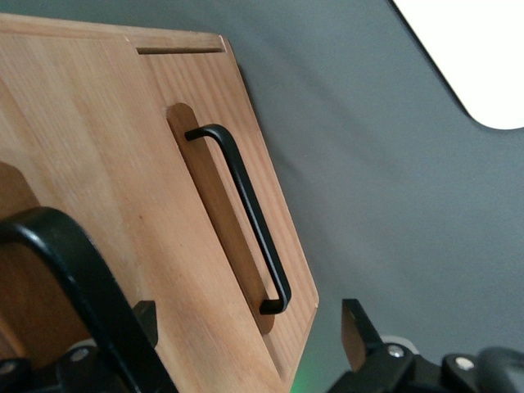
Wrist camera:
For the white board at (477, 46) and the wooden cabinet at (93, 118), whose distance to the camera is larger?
The white board.
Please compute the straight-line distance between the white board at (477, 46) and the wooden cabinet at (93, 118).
Approximately 28.5 cm.
